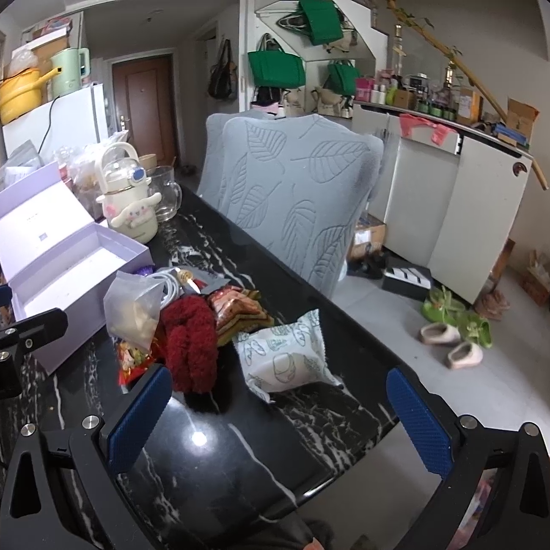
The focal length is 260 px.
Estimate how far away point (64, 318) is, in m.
0.120
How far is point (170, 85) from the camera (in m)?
2.688
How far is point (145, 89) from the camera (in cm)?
252.7
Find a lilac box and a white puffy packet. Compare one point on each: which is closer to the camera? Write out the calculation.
Lilac box: at (60, 260), depth ≈ 36.3 cm
White puffy packet: at (284, 358), depth ≈ 20.7 cm
Depths: 20.7 < 36.3
Answer: white puffy packet
